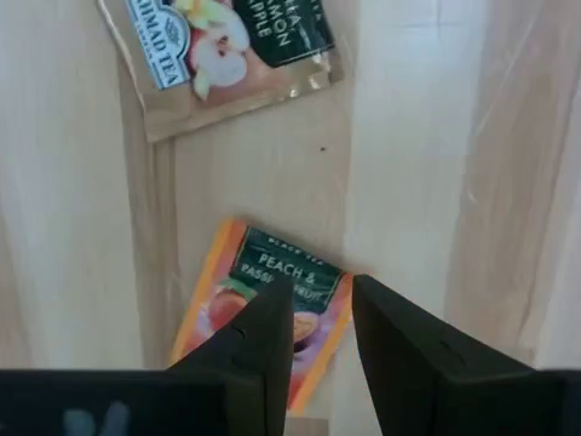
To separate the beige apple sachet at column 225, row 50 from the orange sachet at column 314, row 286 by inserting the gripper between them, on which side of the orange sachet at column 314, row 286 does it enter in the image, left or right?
left
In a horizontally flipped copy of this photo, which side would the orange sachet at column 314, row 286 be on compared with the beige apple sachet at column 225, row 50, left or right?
left
